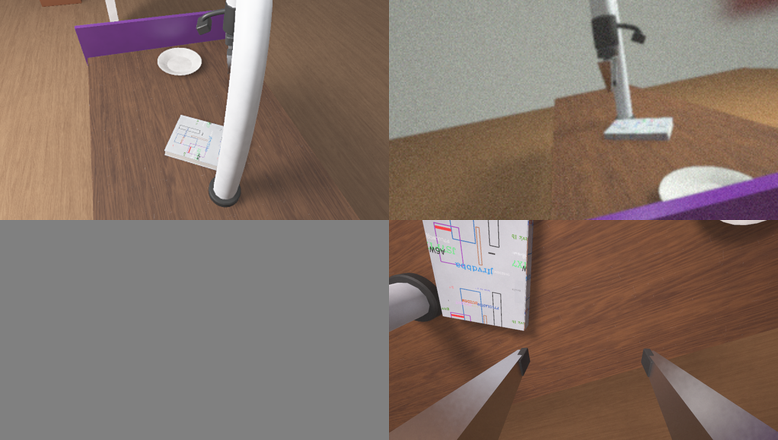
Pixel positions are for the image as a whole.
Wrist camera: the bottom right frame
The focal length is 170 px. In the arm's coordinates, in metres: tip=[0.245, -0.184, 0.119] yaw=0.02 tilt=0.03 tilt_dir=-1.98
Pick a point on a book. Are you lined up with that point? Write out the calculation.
Book: pixel (483, 270)
Spot straight below the gripper: (586, 288)
Error right in the picture ≈ -0.169 m
Error up in the picture ≈ 0.036 m
Picture right, in the arm's axes = (cos(yaw), sin(yaw)) = (cos(0.02), sin(0.02)) = (1.000, 0.020)
Picture up, in the arm's axes = (-sin(yaw), cos(yaw)) = (-0.020, 1.000)
Move = error right × picture right + error up × picture up = -0.169 × (1.000, 0.020) + 0.036 × (-0.020, 1.000) = (-0.170, 0.033) m
New position = tip + move = (0.245, -0.184) + (-0.170, 0.033) = (0.075, -0.151) m
Length of the move = √((-0.170)² + 0.033²) = 0.173 m
Lined up (within 0.02 m)? 0.173 ≥ 0.02, so no
